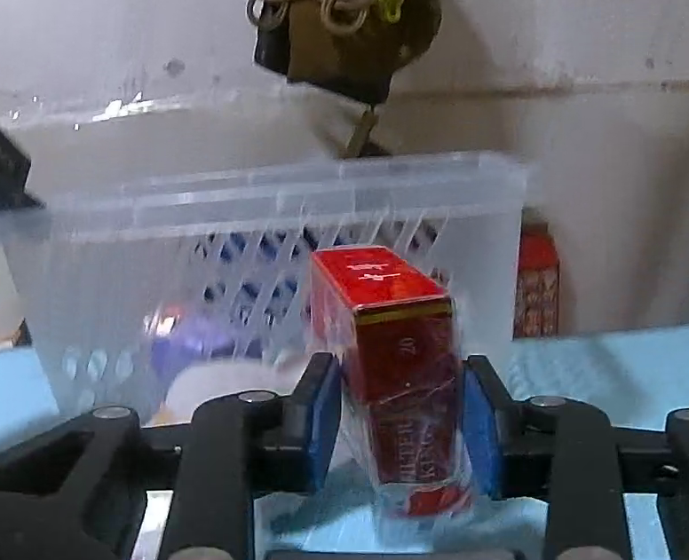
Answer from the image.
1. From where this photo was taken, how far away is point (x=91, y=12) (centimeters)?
102.7 centimeters
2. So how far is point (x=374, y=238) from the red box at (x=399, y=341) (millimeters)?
130 millimeters
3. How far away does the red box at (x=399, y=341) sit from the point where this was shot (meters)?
0.126 meters
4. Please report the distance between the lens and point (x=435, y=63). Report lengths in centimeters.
108.6 centimeters
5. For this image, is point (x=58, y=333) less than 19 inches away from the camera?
yes
